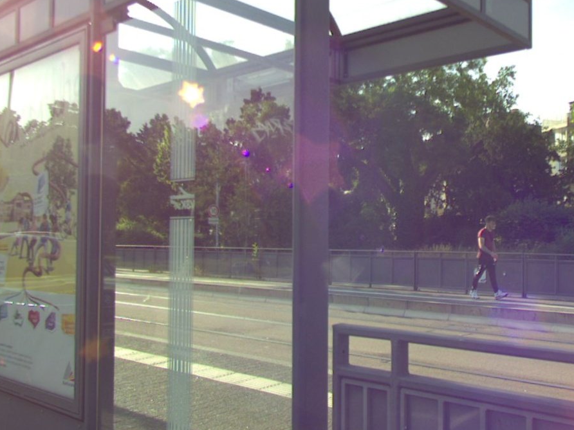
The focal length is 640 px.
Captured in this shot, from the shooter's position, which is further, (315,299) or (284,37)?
(315,299)

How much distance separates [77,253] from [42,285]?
69.7 ft

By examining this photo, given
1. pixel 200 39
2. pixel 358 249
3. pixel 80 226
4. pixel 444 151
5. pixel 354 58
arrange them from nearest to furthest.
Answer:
pixel 200 39
pixel 80 226
pixel 354 58
pixel 444 151
pixel 358 249

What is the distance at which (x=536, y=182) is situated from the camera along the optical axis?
30038 millimetres

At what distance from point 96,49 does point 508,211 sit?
25.9 metres

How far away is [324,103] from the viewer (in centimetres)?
217

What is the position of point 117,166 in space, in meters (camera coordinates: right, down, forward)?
(-0.79, -0.22, 3.08)

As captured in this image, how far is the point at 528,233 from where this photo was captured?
25.3 m

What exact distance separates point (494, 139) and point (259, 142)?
11.5m

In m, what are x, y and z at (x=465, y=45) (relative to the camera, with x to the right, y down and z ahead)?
(1.04, -0.97, 3.68)

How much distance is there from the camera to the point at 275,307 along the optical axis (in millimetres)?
14824

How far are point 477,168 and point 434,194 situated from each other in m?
3.74

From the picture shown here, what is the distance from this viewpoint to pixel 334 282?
17.6 metres

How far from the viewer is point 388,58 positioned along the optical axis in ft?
13.4

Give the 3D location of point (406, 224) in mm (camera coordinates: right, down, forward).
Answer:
(6073, 470, 32278)

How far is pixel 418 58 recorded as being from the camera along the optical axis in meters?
3.87

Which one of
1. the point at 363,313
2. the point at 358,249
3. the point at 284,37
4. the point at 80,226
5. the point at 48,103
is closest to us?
the point at 284,37

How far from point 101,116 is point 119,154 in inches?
7.5

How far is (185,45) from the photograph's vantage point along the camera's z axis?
264cm

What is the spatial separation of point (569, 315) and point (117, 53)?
30.3 ft

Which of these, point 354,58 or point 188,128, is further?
point 354,58

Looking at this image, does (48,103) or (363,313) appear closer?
(48,103)

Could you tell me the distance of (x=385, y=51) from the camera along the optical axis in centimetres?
411
